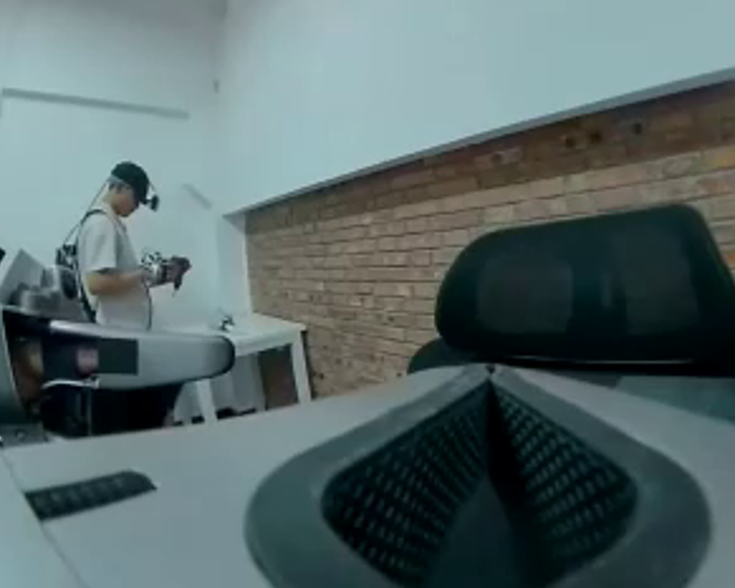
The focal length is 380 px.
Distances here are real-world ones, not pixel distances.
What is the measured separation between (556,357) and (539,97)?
662mm

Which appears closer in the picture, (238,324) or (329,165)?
(329,165)

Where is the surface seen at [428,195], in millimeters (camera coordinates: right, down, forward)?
(197, -329, 1260)

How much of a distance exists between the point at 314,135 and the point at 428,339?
3.085 ft

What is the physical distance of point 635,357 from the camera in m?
0.325

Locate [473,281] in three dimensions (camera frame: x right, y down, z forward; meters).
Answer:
(0.127, -0.013, 0.457)

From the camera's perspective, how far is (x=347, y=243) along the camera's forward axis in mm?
1684

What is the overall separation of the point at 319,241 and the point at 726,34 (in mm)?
1735

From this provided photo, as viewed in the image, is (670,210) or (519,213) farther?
(519,213)

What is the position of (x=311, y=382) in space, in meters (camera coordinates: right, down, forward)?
(-0.299, 0.469, 2.157)

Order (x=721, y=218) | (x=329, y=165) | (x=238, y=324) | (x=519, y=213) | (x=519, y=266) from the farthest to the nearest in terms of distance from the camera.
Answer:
(x=238, y=324) > (x=329, y=165) > (x=519, y=213) > (x=721, y=218) > (x=519, y=266)

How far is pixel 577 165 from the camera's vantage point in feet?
2.700

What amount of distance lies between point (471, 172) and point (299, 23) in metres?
1.207

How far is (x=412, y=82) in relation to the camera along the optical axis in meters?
1.056

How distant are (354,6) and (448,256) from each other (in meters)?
1.030

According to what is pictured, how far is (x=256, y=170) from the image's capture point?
6.686 feet

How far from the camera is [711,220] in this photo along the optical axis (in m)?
0.597

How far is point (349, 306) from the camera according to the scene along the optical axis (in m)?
1.736

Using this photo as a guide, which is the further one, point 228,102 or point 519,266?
point 228,102

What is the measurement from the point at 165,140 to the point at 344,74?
1669mm

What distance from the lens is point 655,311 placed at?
11.70 inches

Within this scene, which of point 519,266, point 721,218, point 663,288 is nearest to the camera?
point 663,288

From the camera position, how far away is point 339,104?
136.9 centimetres
